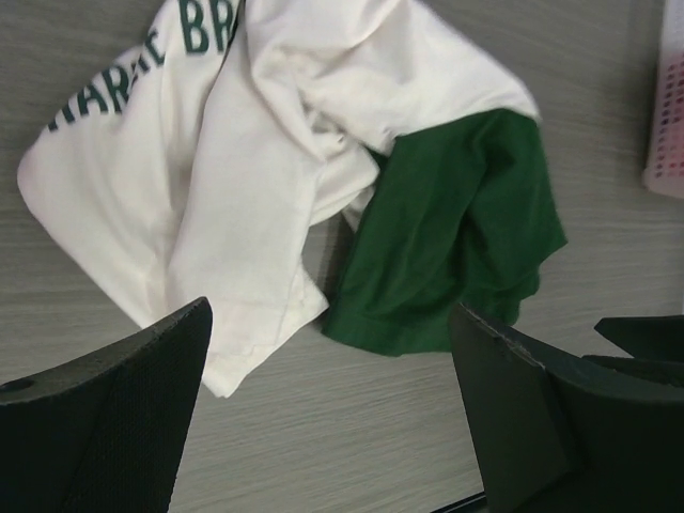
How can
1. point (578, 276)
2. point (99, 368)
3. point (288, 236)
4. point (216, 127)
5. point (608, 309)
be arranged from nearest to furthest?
point (99, 368) → point (216, 127) → point (288, 236) → point (578, 276) → point (608, 309)

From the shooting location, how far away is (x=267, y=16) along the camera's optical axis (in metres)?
0.249

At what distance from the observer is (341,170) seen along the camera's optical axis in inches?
11.29

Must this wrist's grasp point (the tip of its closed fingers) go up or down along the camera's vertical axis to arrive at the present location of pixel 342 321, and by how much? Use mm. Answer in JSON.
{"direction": "down", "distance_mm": 28}

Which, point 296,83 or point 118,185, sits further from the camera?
point 296,83

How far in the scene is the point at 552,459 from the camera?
0.080 m

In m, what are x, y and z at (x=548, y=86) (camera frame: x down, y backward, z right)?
(-0.174, -0.419, 0.207)

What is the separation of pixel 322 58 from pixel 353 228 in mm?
120

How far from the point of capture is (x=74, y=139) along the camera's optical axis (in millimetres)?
209

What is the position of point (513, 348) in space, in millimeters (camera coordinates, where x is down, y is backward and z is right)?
(21, -98, 40)

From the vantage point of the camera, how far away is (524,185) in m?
0.337

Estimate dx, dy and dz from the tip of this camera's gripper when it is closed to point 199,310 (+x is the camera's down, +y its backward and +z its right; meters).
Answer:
(-0.002, 0.014, -0.043)

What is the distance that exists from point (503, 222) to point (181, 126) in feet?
0.805

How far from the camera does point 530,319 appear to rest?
443 mm

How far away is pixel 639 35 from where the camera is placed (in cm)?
48.7

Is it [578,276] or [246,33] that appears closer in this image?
[246,33]

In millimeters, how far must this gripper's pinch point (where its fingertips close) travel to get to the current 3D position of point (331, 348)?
187

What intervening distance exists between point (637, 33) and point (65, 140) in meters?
0.592

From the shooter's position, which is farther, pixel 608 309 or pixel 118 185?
pixel 608 309

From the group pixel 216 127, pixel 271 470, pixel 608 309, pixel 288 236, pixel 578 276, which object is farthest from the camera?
pixel 608 309

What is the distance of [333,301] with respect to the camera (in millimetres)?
311

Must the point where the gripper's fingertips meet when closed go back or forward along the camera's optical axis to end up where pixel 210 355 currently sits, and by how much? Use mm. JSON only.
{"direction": "forward", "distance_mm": 111}

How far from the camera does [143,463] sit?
0.314 feet

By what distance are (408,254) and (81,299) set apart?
216mm

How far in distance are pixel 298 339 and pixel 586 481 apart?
0.256 metres

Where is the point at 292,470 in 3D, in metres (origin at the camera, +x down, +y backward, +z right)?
(0.164, -0.323, -0.039)

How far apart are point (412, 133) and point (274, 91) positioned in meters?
0.101
